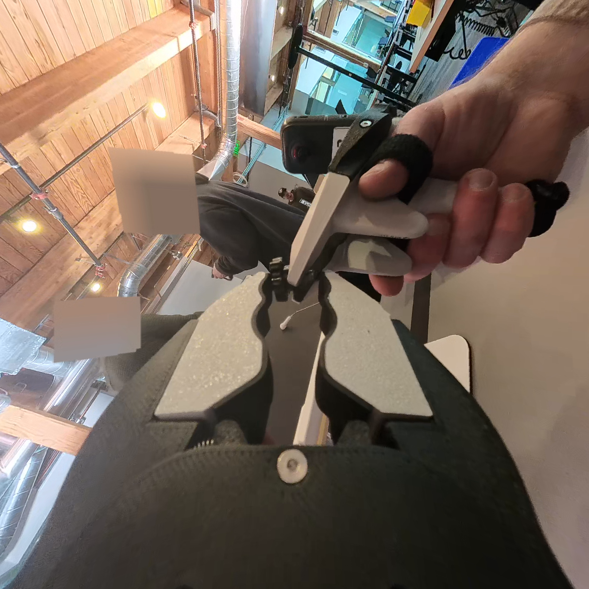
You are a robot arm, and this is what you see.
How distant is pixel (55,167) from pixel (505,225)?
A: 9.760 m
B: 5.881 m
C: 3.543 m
C
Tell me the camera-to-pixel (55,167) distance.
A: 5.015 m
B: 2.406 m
B
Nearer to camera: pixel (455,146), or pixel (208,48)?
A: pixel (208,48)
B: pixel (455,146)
B
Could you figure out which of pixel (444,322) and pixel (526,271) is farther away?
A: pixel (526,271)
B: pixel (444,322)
B
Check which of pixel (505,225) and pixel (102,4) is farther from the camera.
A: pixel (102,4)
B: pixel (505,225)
A
